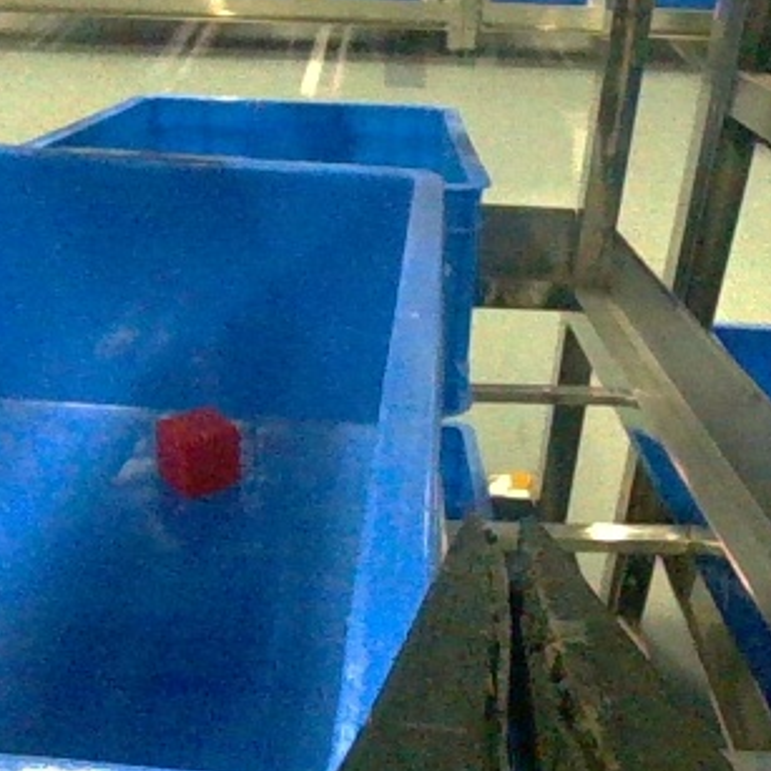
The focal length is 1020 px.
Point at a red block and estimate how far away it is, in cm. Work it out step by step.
Position in the image: (199, 443)
Edge pixels: (198, 410), (198, 496)
Size in the image = 496 - 410 = 86 px
Physical size ~ 4.9 cm
Distance from the camera = focal length * physical size / size in the image = 1020 * 4.9 / 86 = 58.1 cm
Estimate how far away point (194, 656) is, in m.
0.458
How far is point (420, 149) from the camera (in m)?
1.022
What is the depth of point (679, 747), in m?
0.070
